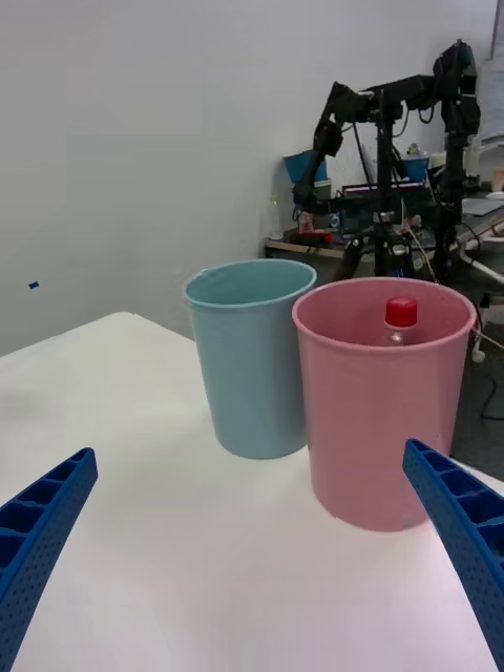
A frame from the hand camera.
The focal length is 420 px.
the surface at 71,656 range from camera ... 0.35m
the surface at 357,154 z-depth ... 2.29m
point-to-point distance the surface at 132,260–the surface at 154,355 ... 0.90m
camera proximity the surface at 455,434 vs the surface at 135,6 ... the surface at 135,6
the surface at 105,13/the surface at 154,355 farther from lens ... the surface at 105,13
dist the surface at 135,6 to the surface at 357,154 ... 1.35m
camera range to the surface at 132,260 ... 1.62m
